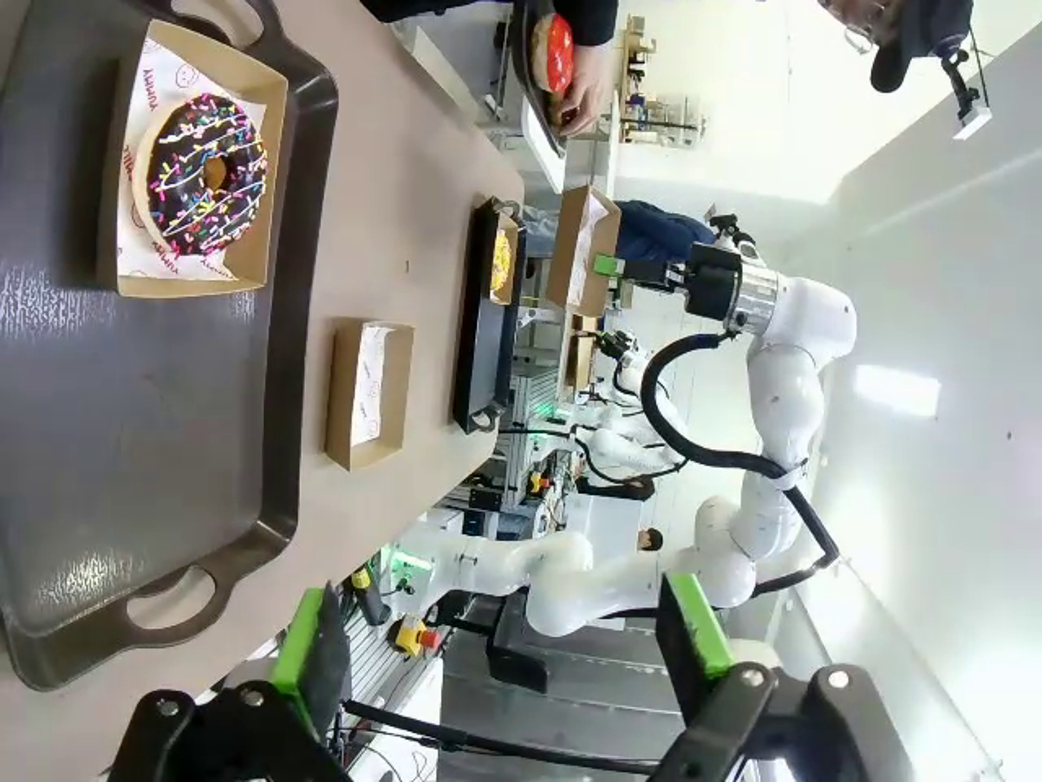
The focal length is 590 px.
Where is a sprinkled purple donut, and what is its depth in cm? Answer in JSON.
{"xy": [207, 166], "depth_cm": 27.6}
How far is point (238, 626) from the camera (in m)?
0.437
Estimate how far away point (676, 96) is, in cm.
433.3
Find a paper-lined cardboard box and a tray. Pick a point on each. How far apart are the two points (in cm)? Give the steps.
Paper-lined cardboard box: at (139, 267), depth ≈ 27.5 cm
Tray: at (482, 359), depth ≈ 101.8 cm
Gap across the image ≈ 15.6 cm
Depth gap = 101.8 − 27.5 = 74.3 cm
Distance = √(gap across the image² + depth gap²) = √(15.6² + 74.3²) = 75.9 cm
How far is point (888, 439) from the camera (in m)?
2.811
